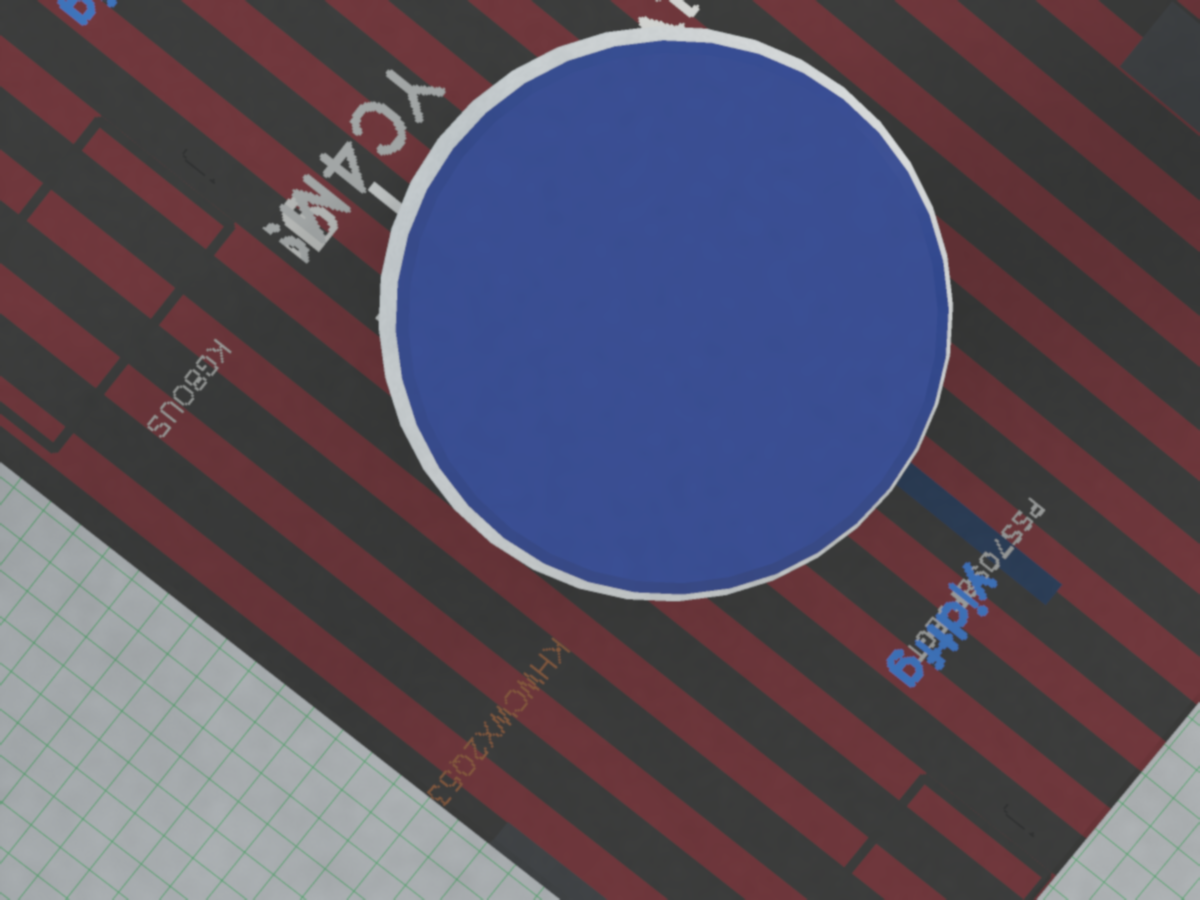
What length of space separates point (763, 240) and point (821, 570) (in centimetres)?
15.5

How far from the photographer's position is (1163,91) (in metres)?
0.50

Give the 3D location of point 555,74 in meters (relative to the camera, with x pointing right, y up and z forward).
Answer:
(-0.006, 0.054, 0.362)

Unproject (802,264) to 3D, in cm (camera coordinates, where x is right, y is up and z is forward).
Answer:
(2.9, 2.7, 36.5)

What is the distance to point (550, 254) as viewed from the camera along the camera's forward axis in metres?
0.36

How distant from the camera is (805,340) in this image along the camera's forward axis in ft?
1.20

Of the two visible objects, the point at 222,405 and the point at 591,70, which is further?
the point at 222,405

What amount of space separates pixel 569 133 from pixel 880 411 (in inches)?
2.40

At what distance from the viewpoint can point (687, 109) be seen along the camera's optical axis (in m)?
0.36

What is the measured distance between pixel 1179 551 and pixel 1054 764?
50mm

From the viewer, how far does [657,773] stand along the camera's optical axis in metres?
0.51

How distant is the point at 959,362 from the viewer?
0.51 metres

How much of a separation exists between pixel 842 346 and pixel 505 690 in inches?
6.50

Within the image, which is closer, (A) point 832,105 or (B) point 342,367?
(A) point 832,105

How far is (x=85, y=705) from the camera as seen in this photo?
1163 millimetres

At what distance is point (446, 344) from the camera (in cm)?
36.4

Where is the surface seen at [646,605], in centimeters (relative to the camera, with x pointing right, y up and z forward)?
(0.9, -3.1, 50.7)

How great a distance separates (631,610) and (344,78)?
4.77 inches

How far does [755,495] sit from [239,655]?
32.41 inches

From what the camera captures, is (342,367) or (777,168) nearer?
(777,168)

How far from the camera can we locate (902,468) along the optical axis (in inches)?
14.54
